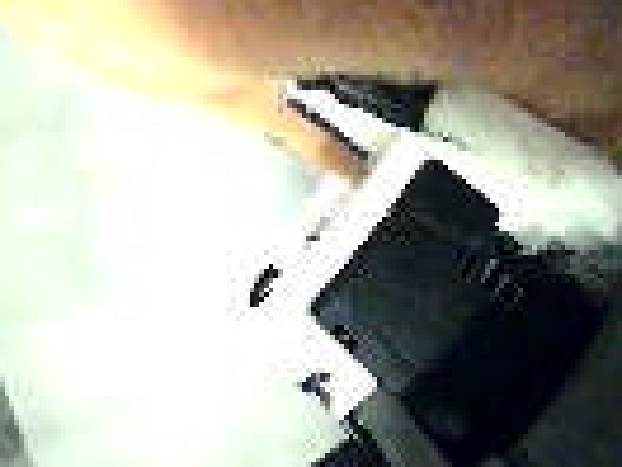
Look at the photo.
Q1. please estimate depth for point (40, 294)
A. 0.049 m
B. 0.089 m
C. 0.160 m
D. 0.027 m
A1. C

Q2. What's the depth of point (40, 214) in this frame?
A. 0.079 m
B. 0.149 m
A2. B

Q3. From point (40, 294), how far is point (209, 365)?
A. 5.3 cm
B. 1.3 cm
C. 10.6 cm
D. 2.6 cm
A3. C

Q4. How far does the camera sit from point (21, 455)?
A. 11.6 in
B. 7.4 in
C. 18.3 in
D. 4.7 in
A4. B

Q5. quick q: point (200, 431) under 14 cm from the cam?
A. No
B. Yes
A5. A

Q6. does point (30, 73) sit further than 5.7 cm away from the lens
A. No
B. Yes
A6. B

